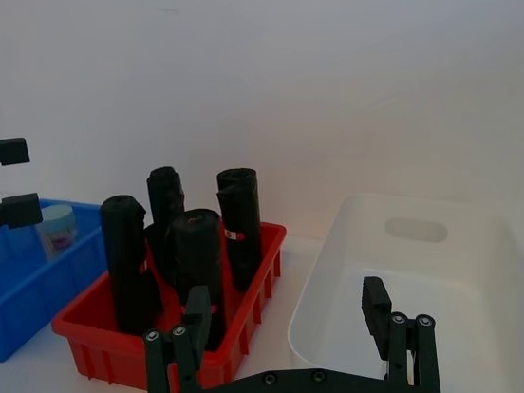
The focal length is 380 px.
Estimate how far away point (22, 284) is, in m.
0.401
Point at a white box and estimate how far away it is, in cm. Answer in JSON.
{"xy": [448, 261], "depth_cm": 48.5}
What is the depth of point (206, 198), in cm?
64.9
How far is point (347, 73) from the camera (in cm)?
50.2
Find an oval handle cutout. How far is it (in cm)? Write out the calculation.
Position in the image: (402, 228)
Edge pixels: (385, 226), (447, 233)
Size in the image = √((447 − 385)² + (233 − 226)²) = 62 px
Physical size ≈ 7.7 cm
Depth = focal length × physical size / size in the image = 380 × 7.7 / 62 = 47.2 cm
